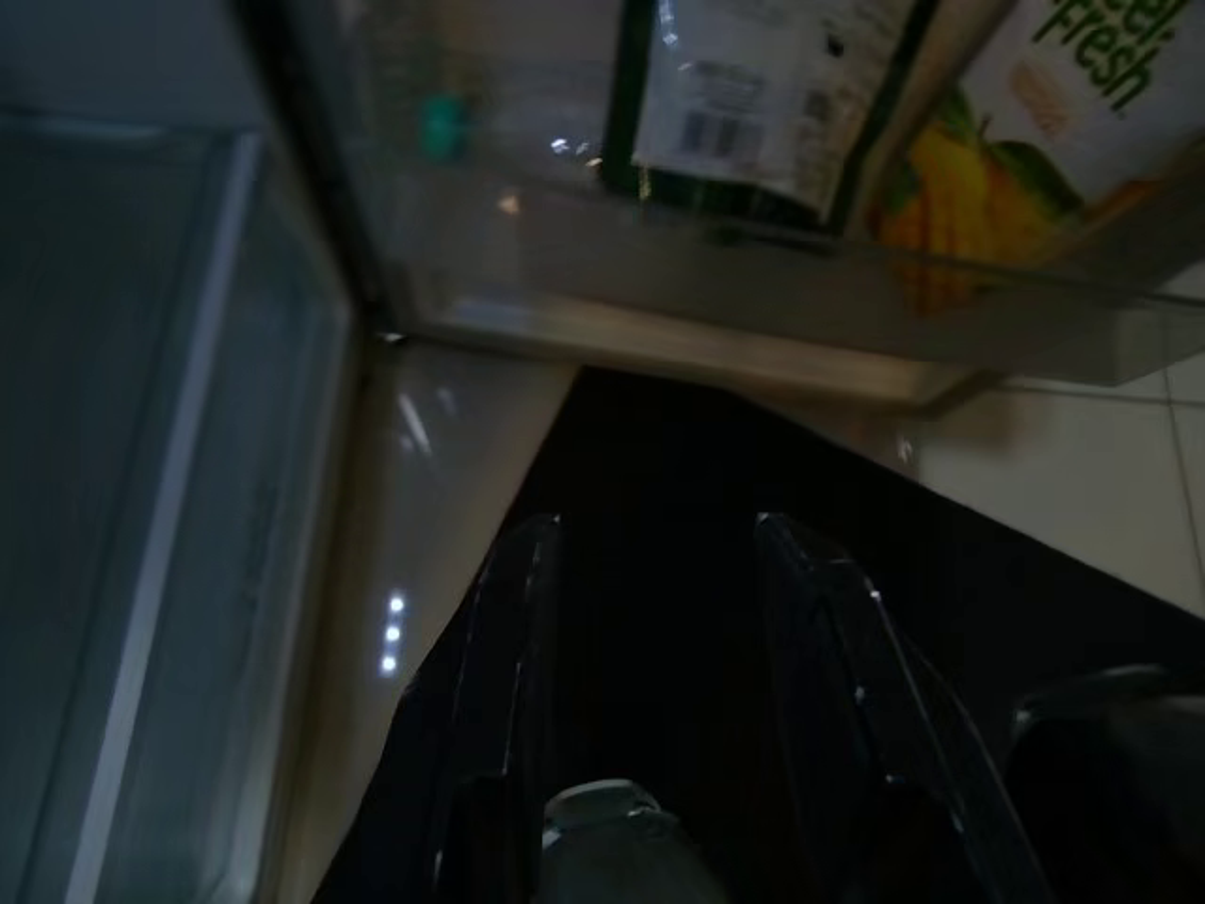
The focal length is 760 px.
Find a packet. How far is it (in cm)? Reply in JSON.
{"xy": [1077, 112], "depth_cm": 29.3}
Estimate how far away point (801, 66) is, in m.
0.303
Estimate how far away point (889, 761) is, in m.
0.066
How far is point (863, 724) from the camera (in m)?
0.070
